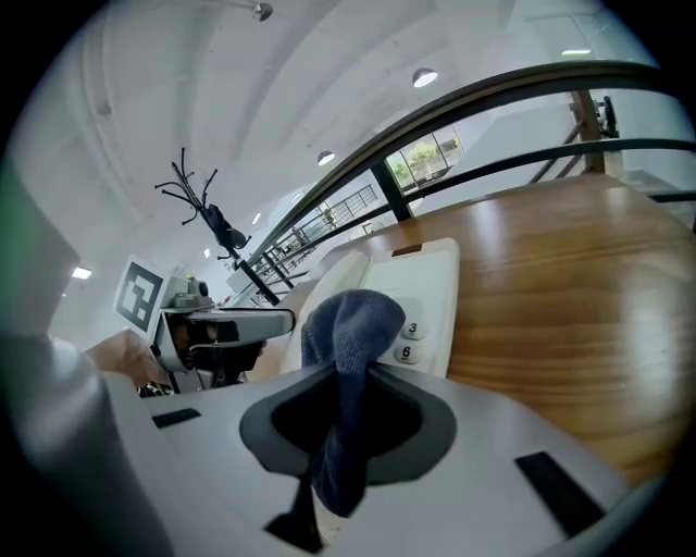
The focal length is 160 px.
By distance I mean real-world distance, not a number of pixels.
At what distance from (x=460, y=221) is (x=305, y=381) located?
397mm

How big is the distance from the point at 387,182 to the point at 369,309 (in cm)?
57.4

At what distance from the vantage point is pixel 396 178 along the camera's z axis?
516 millimetres

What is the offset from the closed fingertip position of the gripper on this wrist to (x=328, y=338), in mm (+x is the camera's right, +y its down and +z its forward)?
(-7, -15, 1)

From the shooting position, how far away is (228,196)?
12.856 ft

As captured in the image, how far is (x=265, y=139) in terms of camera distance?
3637 mm

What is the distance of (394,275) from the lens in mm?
167

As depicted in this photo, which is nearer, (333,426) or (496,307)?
(333,426)

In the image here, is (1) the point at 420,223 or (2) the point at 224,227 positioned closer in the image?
(1) the point at 420,223

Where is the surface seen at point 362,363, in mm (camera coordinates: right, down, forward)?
(8, 48, 91)

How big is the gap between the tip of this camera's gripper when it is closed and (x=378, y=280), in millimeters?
99

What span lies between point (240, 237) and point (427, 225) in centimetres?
97.3

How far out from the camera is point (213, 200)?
11.778ft

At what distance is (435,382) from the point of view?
0.068 metres

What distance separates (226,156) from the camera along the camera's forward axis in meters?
3.187

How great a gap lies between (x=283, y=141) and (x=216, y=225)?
5608 millimetres

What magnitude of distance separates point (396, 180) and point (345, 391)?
63.0 centimetres

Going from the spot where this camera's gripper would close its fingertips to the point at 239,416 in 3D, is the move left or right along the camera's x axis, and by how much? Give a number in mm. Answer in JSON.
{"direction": "left", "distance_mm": 34}

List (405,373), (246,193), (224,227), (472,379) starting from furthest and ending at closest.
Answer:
(246,193) → (224,227) → (472,379) → (405,373)

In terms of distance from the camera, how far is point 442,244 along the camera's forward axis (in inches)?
6.02

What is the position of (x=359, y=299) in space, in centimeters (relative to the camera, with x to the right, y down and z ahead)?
(0.7, 1.2, 10.9)

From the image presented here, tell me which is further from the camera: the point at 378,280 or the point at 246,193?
the point at 246,193

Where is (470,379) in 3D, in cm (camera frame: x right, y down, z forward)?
(9.7, 7.7, 10.2)

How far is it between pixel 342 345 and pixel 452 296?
9.2cm

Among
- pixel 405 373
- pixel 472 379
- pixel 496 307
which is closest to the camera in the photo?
pixel 405 373

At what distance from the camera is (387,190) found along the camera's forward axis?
0.545m

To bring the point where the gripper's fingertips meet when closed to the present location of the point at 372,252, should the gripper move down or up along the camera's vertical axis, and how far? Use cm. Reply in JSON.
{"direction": "up", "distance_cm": 13.9}
